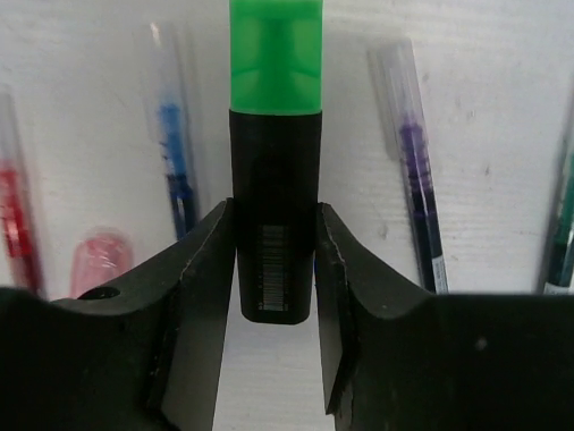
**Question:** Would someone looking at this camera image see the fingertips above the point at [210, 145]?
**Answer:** No.

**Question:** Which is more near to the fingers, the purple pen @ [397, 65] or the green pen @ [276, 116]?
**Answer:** The nearer one: the green pen.

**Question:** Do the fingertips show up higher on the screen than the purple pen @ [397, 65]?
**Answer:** No.

